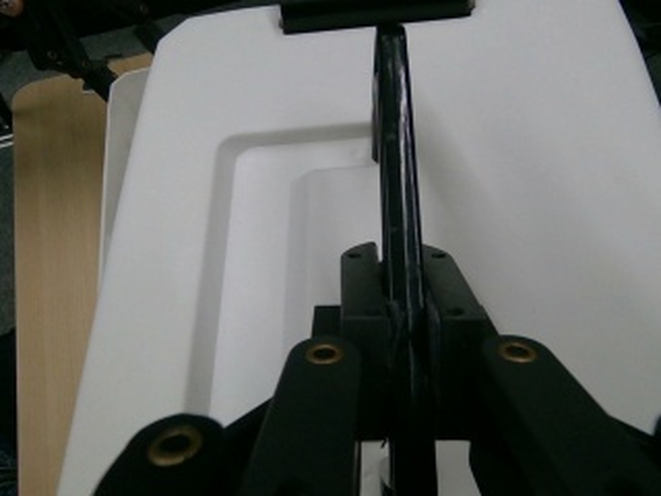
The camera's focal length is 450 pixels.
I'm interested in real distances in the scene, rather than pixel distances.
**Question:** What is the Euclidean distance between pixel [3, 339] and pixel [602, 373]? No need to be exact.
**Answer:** About 0.58 m

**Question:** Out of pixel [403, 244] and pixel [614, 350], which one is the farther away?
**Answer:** Pixel [614, 350]

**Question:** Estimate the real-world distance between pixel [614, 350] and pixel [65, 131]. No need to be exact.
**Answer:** About 0.52 m

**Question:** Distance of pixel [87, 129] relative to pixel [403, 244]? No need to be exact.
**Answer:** About 0.49 m

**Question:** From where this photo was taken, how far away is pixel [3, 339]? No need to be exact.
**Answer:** About 0.51 m

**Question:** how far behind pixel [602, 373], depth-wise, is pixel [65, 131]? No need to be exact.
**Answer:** About 0.35 m

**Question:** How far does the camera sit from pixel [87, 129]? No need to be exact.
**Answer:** About 0.48 m

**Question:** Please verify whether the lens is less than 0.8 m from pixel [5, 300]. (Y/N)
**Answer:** N

